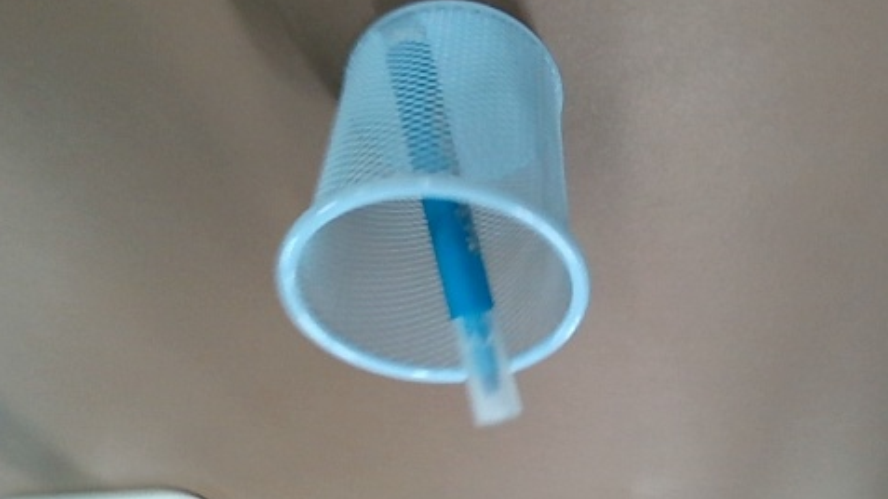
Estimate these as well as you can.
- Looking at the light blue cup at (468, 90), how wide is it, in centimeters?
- 7.6 centimeters
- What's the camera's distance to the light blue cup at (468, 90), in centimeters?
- 20.8 centimeters
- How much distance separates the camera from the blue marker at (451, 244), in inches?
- 8.9 inches
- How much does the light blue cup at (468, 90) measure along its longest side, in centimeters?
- 12.7 centimeters
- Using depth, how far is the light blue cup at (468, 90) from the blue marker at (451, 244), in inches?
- 1.9 inches
